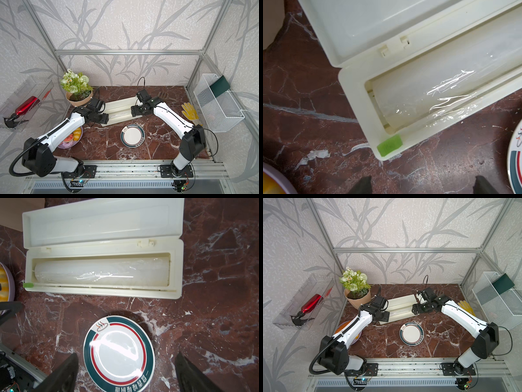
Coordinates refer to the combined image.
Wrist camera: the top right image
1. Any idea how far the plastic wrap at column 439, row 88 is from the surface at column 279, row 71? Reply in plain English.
Around 22.9 cm, point to point.
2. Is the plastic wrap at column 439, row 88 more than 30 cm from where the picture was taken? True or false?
False.
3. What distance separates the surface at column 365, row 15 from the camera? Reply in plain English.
14.6 cm, roughly.
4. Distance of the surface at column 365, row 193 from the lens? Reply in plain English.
It's about 8.3 cm away.
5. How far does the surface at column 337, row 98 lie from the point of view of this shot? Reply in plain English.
That's 23.3 cm.
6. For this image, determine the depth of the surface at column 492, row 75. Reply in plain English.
Approximately 13.0 cm.
